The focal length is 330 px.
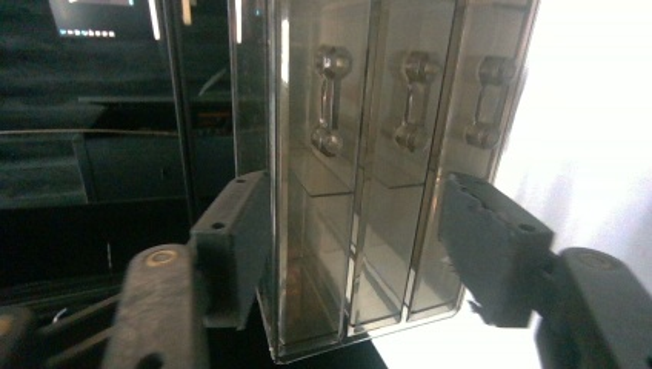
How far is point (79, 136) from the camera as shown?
1.07 metres

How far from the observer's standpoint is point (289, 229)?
119 mm

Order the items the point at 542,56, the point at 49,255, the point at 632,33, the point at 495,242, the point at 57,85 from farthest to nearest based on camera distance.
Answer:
the point at 57,85 > the point at 49,255 > the point at 542,56 > the point at 632,33 > the point at 495,242

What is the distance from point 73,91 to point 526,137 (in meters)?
1.90

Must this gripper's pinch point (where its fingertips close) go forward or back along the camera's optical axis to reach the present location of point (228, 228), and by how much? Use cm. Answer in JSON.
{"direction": "back", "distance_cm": 3.9}

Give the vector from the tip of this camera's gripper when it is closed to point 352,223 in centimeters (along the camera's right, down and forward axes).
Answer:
(0.2, 0.9, 2.6)

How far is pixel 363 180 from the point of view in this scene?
0.438ft

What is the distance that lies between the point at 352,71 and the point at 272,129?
0.114 feet

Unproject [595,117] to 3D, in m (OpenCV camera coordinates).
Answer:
(0.094, -0.024, 0.116)

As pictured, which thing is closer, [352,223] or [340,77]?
[340,77]

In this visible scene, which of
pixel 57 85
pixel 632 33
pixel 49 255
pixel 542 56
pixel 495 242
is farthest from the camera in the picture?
pixel 57 85

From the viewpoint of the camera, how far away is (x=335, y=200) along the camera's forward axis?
13.3cm

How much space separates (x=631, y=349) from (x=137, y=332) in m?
0.07

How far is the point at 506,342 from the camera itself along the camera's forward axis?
0.535ft

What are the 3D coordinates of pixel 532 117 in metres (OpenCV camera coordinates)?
(0.086, -0.028, 0.137)

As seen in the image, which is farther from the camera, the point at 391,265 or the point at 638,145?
the point at 391,265

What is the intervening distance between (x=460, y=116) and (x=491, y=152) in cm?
2.7

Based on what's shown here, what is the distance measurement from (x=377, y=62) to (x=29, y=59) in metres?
1.94

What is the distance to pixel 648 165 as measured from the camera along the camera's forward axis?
0.340 feet

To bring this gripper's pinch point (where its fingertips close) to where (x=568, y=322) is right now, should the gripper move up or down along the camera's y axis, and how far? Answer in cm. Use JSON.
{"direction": "down", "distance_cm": 1.7}

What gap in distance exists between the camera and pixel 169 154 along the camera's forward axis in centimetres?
115.5

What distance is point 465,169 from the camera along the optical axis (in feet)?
0.49

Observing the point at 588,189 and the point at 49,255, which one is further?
the point at 49,255

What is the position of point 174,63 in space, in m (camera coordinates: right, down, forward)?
(-0.412, -0.329, 0.903)

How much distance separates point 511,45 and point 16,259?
4.398 ft

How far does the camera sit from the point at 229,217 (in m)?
0.08

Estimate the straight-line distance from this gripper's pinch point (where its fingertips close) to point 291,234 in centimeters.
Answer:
2.6
